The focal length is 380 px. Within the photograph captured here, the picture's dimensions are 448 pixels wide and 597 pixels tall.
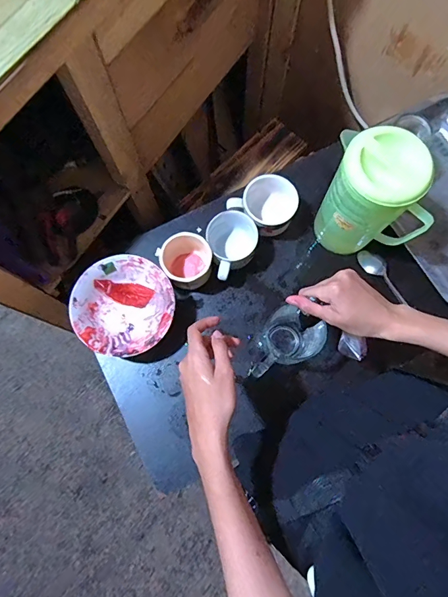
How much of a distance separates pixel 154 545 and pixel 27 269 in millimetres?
984

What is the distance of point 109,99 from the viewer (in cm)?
54.0

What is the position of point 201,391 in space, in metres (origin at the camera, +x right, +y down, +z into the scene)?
(-0.023, 0.093, 0.379)

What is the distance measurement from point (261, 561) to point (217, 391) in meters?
0.151

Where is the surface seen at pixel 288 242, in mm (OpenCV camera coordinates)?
(111, -97, 657)

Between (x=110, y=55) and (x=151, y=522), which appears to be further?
(x=151, y=522)

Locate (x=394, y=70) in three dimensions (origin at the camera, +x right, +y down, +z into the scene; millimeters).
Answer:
(341, -455, 757)

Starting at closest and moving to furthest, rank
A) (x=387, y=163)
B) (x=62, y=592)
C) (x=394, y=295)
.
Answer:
1. (x=387, y=163)
2. (x=394, y=295)
3. (x=62, y=592)

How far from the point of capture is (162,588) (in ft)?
3.792

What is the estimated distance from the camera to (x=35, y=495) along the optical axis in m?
1.235

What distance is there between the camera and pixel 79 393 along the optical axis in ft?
4.333

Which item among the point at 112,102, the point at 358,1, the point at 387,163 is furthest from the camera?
the point at 358,1

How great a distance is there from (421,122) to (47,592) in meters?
1.562

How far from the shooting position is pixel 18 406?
4.270 ft

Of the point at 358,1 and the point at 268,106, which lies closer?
the point at 358,1

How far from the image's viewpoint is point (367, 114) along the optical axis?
85.2 centimetres

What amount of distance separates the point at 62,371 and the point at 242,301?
3.108 ft

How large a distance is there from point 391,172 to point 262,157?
1.328 feet

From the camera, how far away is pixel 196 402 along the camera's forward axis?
1.239 feet

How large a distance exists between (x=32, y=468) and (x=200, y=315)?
3.317 ft

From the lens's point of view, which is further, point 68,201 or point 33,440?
point 33,440

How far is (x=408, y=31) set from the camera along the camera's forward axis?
690 mm

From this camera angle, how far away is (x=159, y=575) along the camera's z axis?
116.6cm
